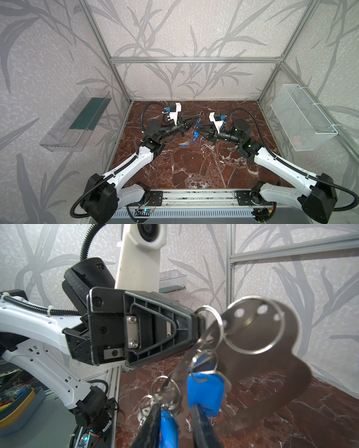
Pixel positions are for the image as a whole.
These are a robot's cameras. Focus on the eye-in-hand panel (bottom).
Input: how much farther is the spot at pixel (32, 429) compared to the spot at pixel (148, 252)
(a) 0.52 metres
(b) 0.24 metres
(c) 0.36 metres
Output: c
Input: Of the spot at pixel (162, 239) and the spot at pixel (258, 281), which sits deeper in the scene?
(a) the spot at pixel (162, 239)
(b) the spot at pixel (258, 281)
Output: b
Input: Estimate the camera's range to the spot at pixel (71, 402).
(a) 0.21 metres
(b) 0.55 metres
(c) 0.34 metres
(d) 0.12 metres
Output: c
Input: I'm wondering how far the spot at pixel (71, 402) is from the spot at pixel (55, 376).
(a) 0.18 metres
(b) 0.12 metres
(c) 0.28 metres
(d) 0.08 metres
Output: d
